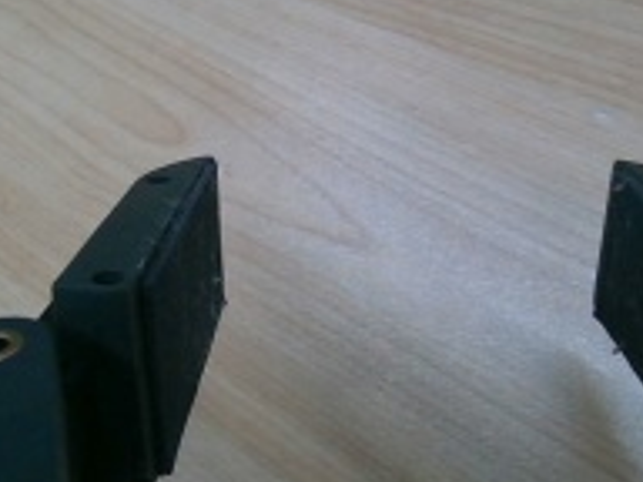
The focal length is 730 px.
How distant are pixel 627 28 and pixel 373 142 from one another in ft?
0.200

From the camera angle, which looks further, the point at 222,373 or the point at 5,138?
the point at 5,138

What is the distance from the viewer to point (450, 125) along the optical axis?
14.6 cm

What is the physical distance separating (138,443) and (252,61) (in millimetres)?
109

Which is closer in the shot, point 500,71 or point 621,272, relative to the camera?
point 621,272

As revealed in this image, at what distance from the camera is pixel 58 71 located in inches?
6.88

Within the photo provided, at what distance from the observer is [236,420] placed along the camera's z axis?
0.123 m

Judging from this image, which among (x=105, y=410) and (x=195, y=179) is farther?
(x=195, y=179)

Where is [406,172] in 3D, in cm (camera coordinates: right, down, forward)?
(1.7, -1.4, 14.2)

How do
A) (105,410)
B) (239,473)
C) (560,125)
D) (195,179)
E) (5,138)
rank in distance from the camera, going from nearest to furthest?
(105,410)
(195,179)
(239,473)
(560,125)
(5,138)

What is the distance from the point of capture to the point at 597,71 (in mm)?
146

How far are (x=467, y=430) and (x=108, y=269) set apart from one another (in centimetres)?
6.6

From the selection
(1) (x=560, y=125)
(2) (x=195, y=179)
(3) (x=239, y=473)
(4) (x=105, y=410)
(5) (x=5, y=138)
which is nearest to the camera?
(4) (x=105, y=410)

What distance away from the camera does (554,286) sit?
12.4 cm

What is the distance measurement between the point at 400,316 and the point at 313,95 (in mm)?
56

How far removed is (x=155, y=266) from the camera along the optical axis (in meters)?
0.074

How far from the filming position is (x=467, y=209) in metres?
0.135

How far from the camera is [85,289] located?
0.227ft

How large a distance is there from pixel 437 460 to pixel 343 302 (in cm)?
3.1

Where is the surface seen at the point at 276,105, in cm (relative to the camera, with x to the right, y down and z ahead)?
(-1.0, -2.9, 15.7)

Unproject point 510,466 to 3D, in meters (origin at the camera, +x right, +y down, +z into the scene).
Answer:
(0.029, 0.034, 0.111)

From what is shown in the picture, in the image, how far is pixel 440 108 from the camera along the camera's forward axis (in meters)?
0.148
